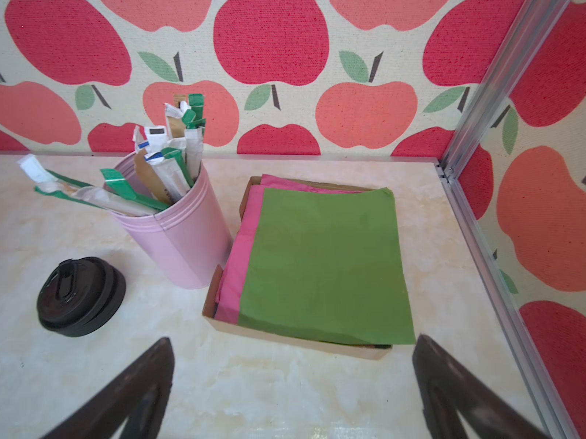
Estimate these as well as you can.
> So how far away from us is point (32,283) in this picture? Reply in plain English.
From where the picture was taken, point (32,283) is about 36cm away.
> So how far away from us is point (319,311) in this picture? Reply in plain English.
From where the picture was taken, point (319,311) is about 29cm away.
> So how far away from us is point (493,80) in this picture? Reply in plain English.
From where the picture was taken, point (493,80) is about 40cm away.
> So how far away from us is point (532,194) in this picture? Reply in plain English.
From where the picture was taken, point (532,194) is about 37cm away.
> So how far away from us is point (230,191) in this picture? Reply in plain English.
From where the picture was taken, point (230,191) is about 45cm away.
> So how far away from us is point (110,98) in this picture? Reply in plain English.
From where the picture was taken, point (110,98) is about 45cm away.
